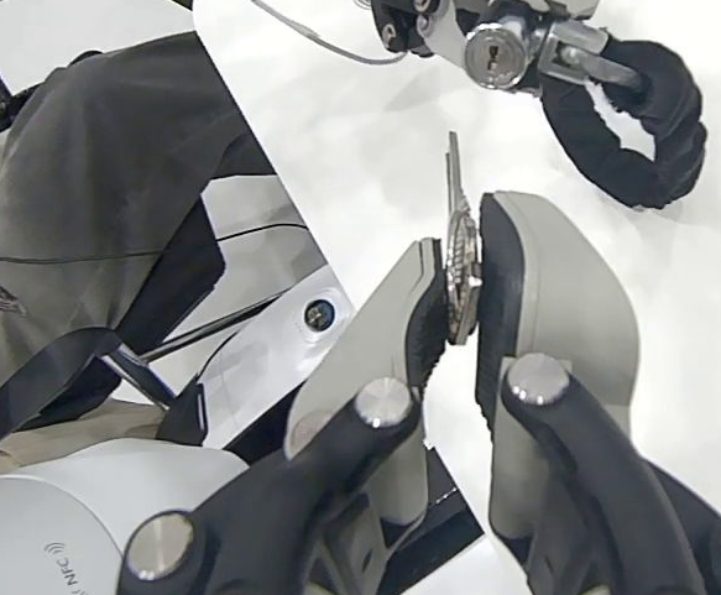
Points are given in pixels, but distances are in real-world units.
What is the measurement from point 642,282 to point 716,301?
5.2cm

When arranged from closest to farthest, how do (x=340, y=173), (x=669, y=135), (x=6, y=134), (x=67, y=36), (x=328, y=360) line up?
(x=328, y=360)
(x=669, y=135)
(x=340, y=173)
(x=6, y=134)
(x=67, y=36)

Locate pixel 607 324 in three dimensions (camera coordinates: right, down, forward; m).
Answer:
(0.039, 0.005, 0.091)

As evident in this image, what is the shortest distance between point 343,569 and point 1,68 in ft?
7.448

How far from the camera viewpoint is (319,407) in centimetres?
9.5

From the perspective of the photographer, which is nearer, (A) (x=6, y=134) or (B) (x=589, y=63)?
(B) (x=589, y=63)

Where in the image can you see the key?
[456,182]

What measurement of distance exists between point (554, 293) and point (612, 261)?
1.138 feet

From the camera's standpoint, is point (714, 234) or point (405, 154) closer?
point (714, 234)

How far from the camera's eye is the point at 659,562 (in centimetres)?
6.4

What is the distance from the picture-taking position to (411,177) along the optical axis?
49.3cm

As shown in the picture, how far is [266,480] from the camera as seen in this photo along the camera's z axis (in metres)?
0.082

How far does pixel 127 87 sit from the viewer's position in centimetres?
69.0

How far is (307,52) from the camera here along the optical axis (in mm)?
550

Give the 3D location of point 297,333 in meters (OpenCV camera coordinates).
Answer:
(-0.092, 0.051, 0.886)

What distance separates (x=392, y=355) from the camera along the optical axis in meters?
0.101

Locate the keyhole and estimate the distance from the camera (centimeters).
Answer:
[492,57], 16.2 centimeters

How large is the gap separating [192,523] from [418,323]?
47mm

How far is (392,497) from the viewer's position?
88mm
